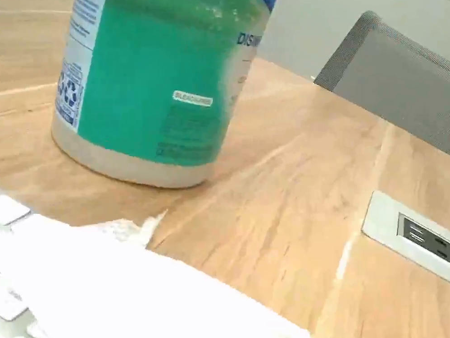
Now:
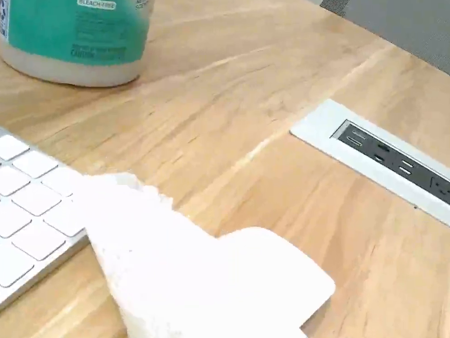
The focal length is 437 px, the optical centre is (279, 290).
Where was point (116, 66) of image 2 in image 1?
[199, 165]
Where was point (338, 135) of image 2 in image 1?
[402, 232]
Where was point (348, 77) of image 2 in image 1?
[378, 164]
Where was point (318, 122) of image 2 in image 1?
[380, 218]
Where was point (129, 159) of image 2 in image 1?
[241, 277]
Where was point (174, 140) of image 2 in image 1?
[271, 252]
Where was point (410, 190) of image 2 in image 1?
out of view
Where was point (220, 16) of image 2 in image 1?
[250, 101]
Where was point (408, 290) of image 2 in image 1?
out of view
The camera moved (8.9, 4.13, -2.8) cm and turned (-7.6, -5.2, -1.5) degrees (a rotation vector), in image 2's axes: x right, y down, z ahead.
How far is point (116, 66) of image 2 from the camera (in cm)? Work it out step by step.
Match in image 1: (199, 165)
Lens distortion: too large to triangulate
Depth by eye ≈ 28.7 cm
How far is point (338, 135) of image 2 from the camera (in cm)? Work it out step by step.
Match in image 1: (402, 232)
Lens distortion: small
Corrected for the turn = (402, 232) rotated by (7.6, 5.2, 1.5) degrees = (452, 173)
Shift in x = 452 - 338 = 114 px
Pixels from centre = 452 - 279 = 173 px
Depth = (focal length * move right - pixels from centre * move ahead) / shift = (437 * 8.9 - 173 * (-2.8)) / 114 = (3889.3 - (-484.4)) / 114 = 4373.7 / 114 = 38.4 cm
